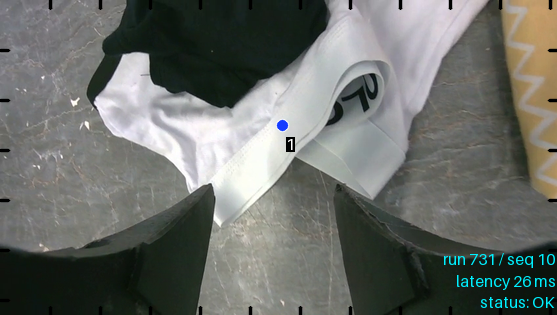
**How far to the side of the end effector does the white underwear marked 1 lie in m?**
Right: 0.005m.

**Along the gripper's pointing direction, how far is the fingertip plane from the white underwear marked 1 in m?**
0.045m.

